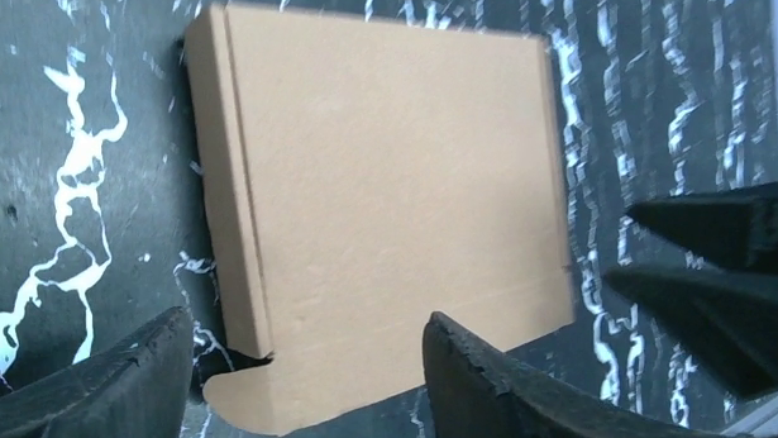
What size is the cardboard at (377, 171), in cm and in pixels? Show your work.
Real size ≈ 15.8 cm
Edge pixels: (370, 22), (390, 395)
Size in the image = √((390 − 370)² + (395 − 22)²) = 374 px
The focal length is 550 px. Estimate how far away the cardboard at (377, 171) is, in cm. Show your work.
Distance = focal length × real size / size in the image = 550 × 15.8 / 374 = 23.2 cm
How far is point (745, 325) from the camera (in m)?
0.234
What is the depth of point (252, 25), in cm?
20.1
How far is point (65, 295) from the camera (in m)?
0.196
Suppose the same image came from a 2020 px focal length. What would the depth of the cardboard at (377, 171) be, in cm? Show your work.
Distance = focal length × real size / size in the image = 2020 × 15.8 / 374 = 85.3 cm
